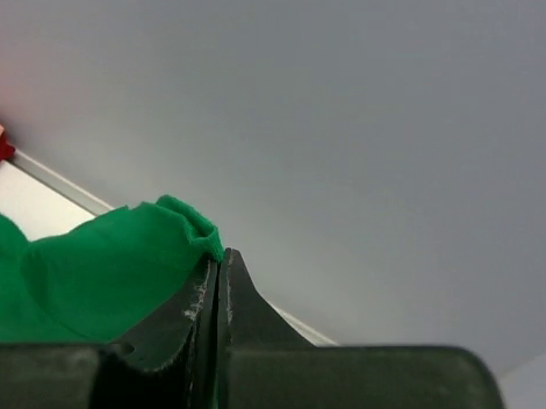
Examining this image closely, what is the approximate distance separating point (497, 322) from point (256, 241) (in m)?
0.365

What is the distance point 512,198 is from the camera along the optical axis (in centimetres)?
54.0

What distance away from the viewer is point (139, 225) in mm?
162

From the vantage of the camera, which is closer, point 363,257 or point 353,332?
point 363,257

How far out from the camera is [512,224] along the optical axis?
1.834 feet

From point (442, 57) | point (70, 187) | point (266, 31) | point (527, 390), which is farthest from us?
point (70, 187)

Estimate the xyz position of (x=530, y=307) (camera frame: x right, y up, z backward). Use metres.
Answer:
(0.332, -0.133, -0.615)

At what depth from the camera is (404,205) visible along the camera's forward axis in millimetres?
604

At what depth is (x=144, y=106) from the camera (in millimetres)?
685

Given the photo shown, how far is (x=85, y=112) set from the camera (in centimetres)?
74.5

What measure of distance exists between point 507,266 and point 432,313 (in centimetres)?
13.6

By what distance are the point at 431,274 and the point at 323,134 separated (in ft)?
0.815

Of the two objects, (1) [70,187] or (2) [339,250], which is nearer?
(2) [339,250]

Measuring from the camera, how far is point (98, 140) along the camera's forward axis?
2.523 ft

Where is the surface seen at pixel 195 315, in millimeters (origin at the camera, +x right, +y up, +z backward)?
(-15, -22, -91)

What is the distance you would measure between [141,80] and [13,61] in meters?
0.271

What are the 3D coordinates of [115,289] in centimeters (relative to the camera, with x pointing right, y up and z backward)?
(-6.2, -3.4, -17.7)

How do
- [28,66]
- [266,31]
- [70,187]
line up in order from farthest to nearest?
[70,187]
[28,66]
[266,31]

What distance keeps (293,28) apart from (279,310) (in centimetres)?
49.0

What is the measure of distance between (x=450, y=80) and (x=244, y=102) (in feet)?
0.831

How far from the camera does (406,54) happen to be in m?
0.495

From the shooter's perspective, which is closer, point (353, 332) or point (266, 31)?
point (266, 31)

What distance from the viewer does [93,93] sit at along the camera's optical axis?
0.714 meters
